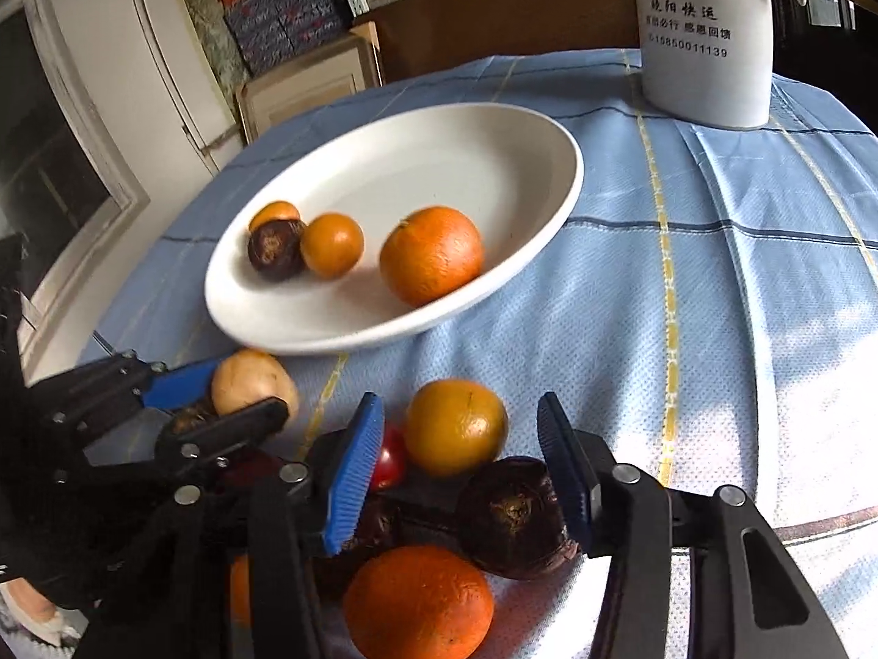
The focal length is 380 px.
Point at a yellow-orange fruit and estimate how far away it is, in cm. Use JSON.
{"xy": [455, 428], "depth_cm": 11.5}
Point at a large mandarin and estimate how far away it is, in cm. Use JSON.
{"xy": [419, 608], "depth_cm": 7.3}
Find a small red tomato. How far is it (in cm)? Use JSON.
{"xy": [389, 461], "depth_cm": 12.4}
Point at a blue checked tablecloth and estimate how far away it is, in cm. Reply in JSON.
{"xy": [733, 317], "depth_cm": 14.0}
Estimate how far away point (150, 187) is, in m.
0.924
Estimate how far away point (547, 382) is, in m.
0.149
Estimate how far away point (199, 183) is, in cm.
111.5
